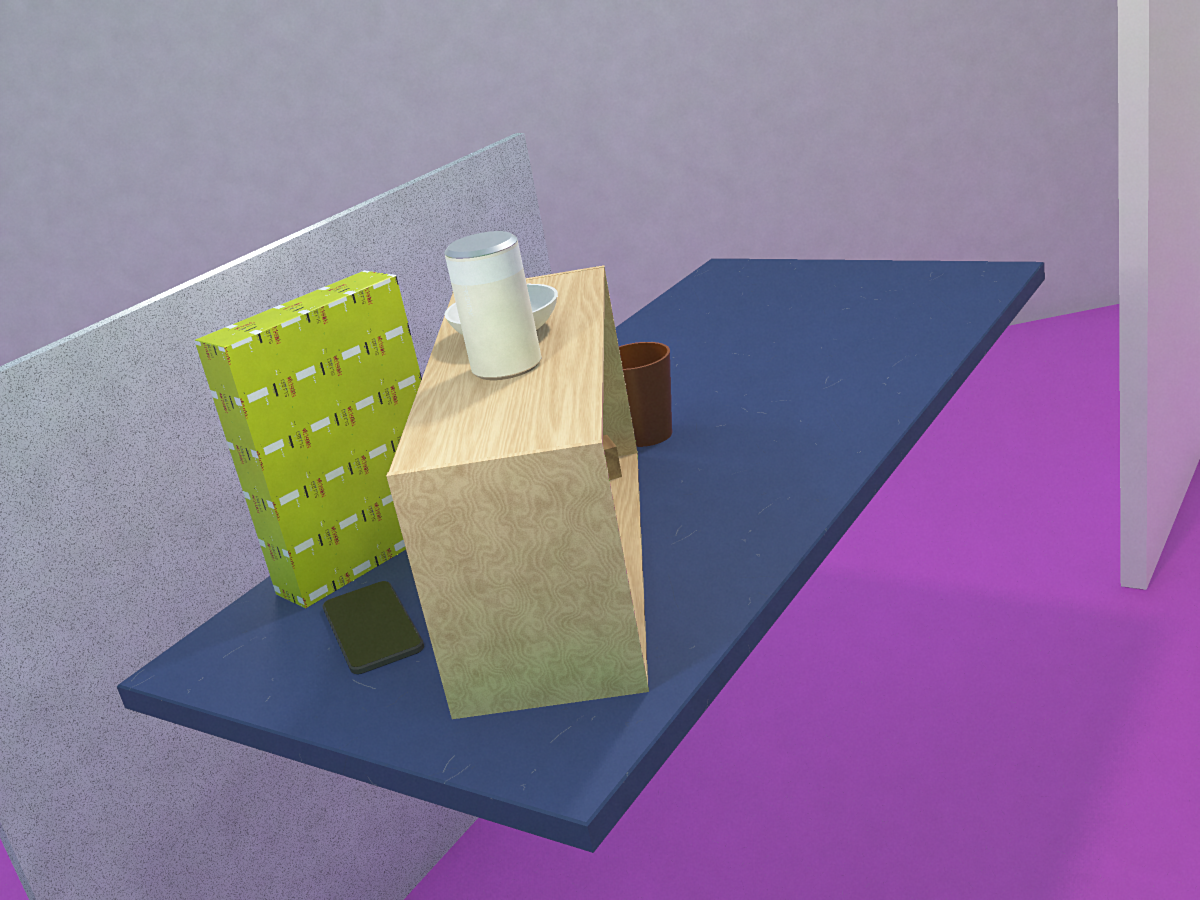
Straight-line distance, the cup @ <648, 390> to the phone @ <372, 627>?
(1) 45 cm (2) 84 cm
(1) 45 cm
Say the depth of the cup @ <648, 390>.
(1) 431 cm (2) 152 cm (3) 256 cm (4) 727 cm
(2) 152 cm
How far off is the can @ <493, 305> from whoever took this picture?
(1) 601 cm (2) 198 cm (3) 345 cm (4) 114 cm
(4) 114 cm
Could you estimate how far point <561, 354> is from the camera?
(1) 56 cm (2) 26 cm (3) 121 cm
(3) 121 cm
